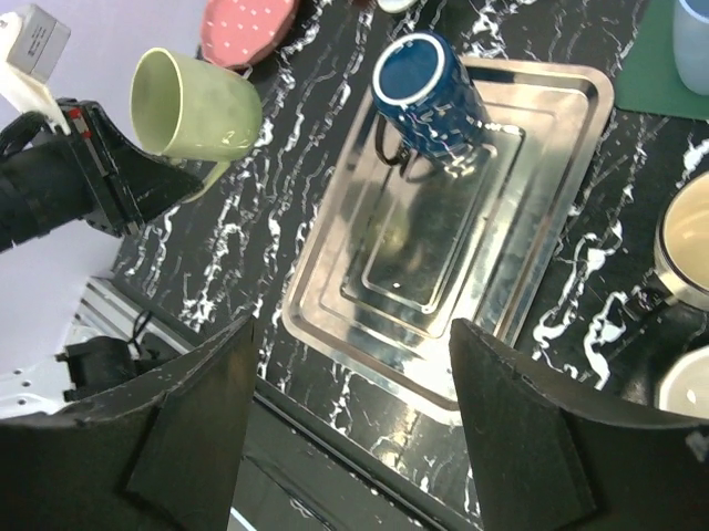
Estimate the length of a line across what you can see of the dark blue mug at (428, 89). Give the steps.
Real size ~ 12.2 cm
Edges: (425, 32), (433, 160)
Size in the image = sqrt((433 - 425)**2 + (160 - 32)**2) = 128 px
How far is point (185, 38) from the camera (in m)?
0.731
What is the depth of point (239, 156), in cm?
41.7
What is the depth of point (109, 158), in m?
0.316
